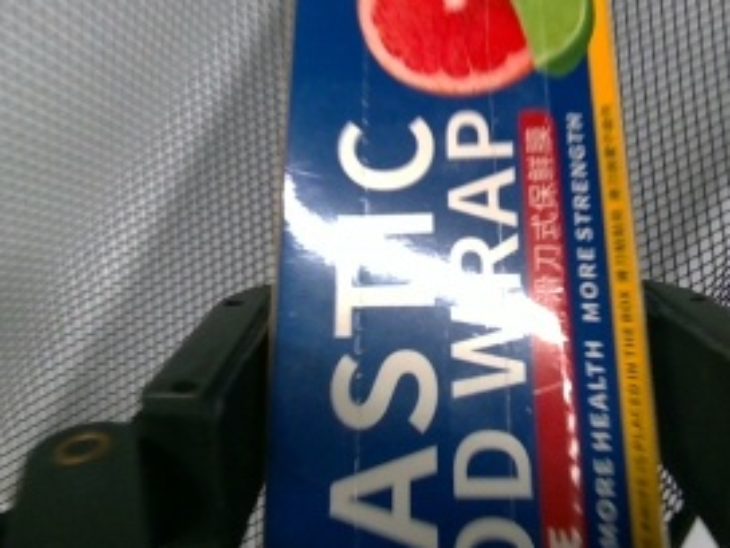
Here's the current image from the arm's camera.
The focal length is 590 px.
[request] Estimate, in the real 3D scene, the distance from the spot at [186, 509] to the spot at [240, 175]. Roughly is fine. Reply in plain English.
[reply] Straight-line distance, the spot at [186, 509] to the spot at [240, 175]: 0.15 m.
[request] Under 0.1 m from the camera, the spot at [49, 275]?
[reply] No.
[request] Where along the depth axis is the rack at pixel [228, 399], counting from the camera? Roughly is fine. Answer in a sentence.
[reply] The camera can't see the rack from here.
